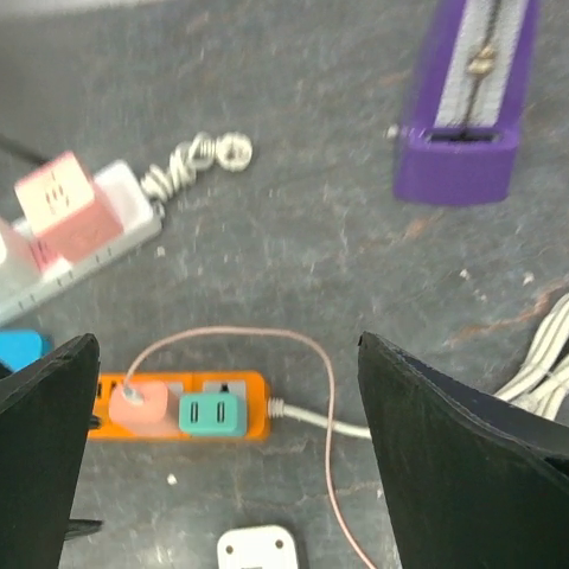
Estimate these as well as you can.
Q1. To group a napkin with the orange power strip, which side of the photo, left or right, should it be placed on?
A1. Left

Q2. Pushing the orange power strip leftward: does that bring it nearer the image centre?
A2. No

